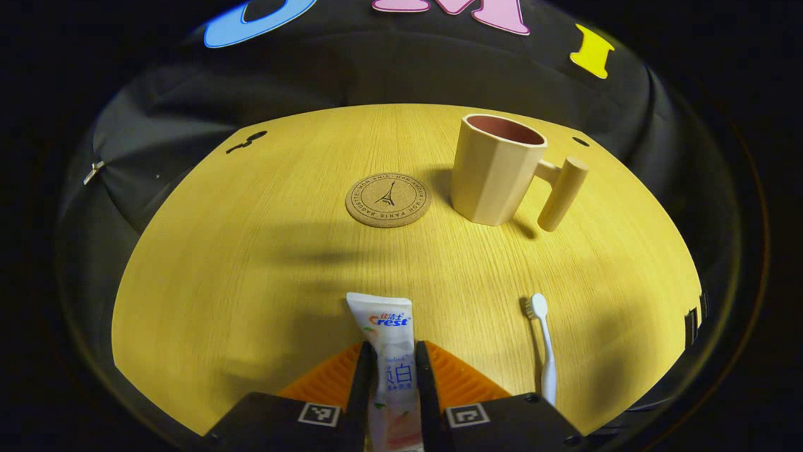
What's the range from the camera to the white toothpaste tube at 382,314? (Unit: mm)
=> roughly 133 millimetres
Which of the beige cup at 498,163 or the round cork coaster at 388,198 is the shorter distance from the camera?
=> the beige cup
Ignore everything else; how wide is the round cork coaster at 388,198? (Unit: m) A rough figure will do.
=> roughly 0.09 metres
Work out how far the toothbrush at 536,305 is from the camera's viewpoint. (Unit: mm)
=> roughly 147 millimetres
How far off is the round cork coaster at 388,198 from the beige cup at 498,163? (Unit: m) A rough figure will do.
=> roughly 0.12 metres
